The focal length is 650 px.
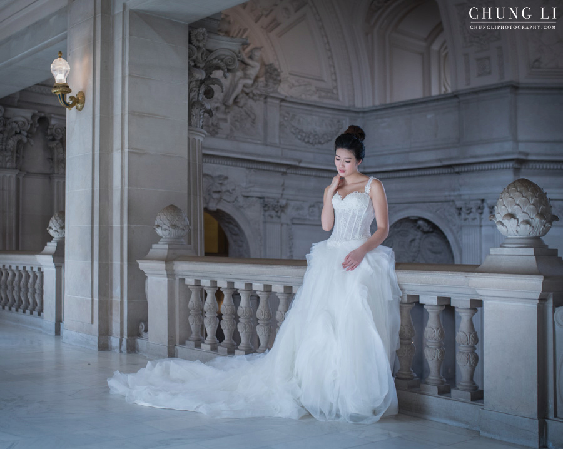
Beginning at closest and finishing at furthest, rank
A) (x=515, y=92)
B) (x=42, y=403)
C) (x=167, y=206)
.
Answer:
(x=42, y=403)
(x=167, y=206)
(x=515, y=92)

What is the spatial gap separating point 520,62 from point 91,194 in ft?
38.7

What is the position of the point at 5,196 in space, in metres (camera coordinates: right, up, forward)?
(-5.36, 0.55, 12.65)

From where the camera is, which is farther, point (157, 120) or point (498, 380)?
point (157, 120)

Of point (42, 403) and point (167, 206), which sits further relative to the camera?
point (167, 206)

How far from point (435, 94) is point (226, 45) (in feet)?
42.7

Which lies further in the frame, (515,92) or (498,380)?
(515,92)

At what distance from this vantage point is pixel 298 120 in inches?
687

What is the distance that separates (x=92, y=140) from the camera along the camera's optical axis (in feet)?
24.5

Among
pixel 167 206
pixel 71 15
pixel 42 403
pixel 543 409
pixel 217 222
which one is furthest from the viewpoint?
pixel 217 222

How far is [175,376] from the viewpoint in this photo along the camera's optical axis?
16.8 feet

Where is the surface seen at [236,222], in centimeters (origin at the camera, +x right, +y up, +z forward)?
(-113, 4, 1612)

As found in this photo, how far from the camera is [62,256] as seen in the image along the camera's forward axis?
8.76 m

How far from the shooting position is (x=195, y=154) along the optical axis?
8320 millimetres

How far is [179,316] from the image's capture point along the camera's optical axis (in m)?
6.68

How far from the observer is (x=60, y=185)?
13250 millimetres

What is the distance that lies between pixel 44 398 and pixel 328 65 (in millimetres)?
14637

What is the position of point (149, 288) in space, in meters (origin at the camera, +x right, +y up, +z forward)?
(-1.41, -0.69, 6.96)

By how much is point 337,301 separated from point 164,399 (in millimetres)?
1426

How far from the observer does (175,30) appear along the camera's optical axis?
7.79m

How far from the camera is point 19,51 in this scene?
9.90 meters

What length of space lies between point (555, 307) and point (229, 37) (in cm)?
582

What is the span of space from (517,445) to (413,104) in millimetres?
14320
